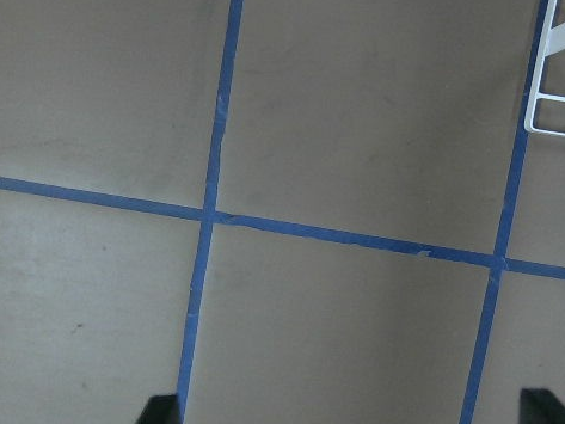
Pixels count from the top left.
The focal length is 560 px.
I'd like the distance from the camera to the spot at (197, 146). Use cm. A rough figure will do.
45 centimetres
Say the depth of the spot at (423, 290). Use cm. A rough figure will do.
45 centimetres
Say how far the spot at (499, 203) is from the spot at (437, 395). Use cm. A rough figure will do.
17 centimetres
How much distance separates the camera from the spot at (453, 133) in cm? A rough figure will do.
43 centimetres
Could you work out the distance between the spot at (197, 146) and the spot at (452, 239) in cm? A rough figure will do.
22 centimetres
